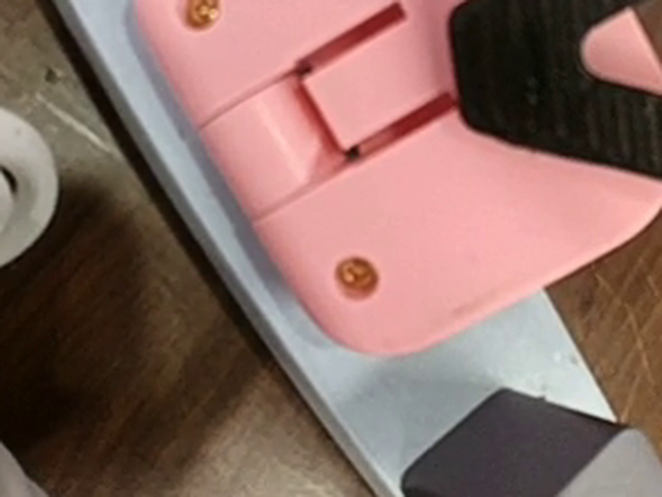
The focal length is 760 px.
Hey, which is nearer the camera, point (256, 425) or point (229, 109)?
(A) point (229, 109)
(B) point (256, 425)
(A)
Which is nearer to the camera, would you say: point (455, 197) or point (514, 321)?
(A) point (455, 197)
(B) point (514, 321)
(A)
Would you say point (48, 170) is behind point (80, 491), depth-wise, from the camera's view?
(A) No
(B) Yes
(A)
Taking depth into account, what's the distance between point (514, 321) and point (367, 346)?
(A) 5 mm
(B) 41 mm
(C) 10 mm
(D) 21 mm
(B)
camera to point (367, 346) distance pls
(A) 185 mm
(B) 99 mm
(B)
